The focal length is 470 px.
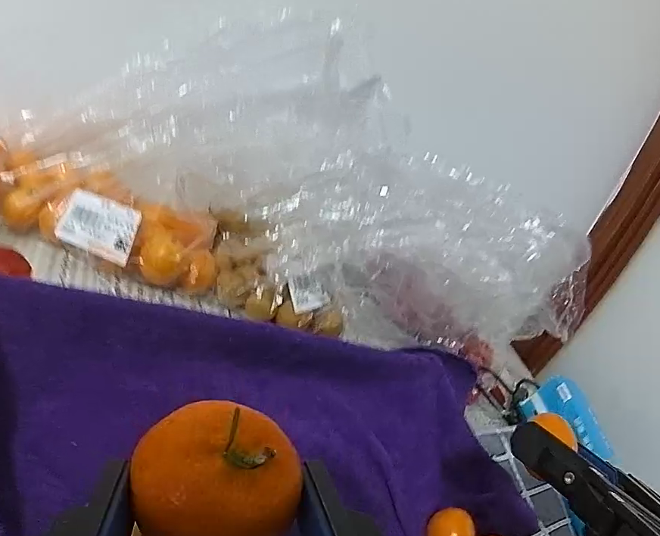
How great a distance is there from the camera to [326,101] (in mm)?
378

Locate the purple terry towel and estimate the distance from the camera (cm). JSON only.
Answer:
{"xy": [147, 388], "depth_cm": 22.4}

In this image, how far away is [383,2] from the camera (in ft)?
1.209

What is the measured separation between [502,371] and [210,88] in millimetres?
447

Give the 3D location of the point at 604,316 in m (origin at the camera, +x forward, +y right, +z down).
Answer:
(0.636, 0.435, 0.050)

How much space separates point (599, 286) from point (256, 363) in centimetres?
59.5

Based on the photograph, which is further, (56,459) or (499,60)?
(499,60)

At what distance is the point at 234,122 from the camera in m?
0.328

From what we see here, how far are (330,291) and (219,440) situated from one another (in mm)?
269

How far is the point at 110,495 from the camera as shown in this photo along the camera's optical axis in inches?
3.15

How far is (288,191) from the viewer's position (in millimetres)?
359

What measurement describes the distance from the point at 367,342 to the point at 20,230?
0.926 ft

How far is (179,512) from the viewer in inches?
3.29

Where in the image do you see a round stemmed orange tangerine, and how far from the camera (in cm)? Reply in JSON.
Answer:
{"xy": [218, 484], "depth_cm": 8.7}

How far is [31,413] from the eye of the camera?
17.2 centimetres

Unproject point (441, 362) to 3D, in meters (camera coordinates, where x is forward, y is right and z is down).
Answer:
(0.366, 0.092, 0.072)

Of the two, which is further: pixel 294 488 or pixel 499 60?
pixel 499 60

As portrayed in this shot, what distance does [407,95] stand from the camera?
43.0cm

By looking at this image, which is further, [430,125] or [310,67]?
[430,125]
